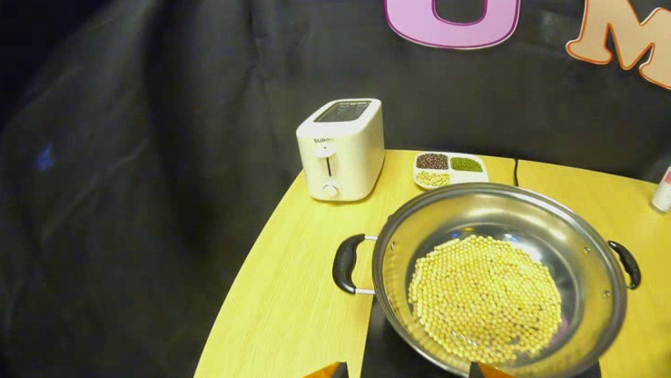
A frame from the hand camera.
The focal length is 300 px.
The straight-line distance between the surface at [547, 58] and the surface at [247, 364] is 0.79m.
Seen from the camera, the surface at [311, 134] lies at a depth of 0.49m.
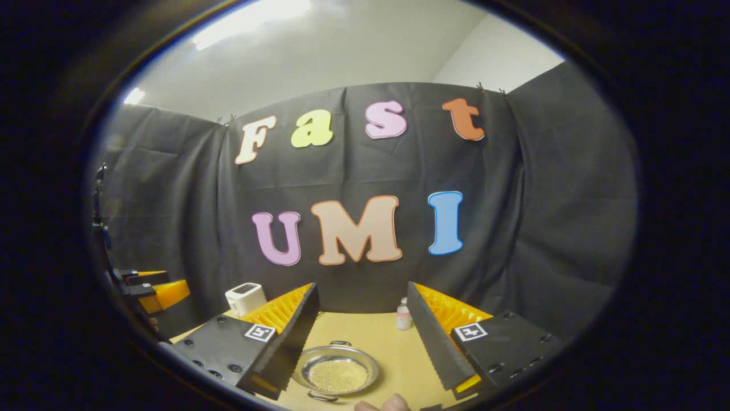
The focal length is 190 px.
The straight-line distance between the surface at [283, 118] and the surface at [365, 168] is 0.60m.
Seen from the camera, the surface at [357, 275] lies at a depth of 0.80m.
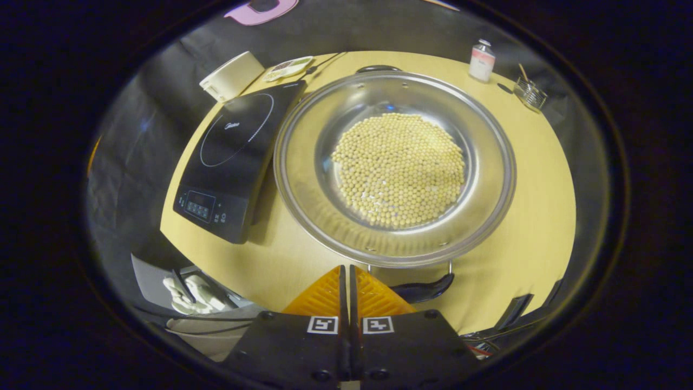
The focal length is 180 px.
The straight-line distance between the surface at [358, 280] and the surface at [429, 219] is 0.14m.
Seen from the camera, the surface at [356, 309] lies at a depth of 0.08m.
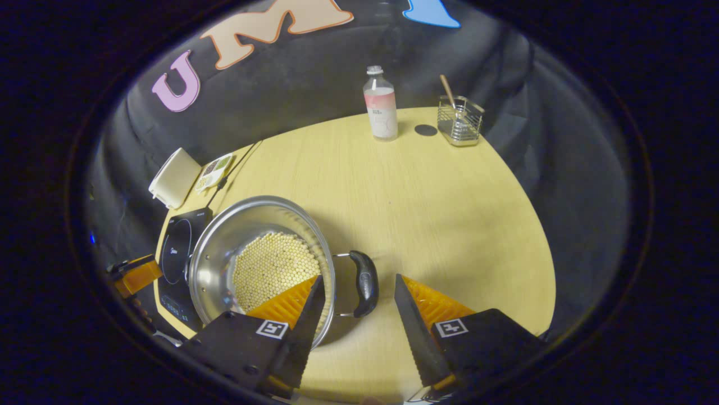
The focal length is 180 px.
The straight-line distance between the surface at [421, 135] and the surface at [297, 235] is 0.37m.
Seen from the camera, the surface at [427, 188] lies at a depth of 0.30m.
